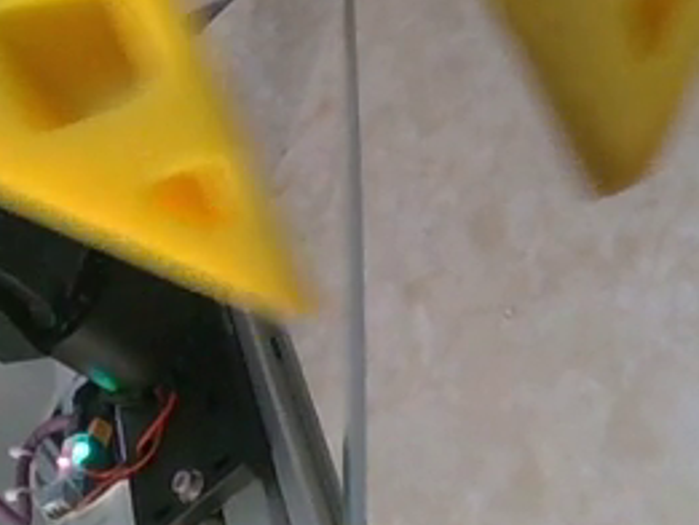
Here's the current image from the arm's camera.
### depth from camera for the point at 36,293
41.1 centimetres

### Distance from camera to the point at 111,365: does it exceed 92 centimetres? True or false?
false

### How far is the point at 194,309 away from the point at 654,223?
21.2 centimetres

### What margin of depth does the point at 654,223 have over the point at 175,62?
28.0 centimetres

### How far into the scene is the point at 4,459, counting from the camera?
57.0 centimetres

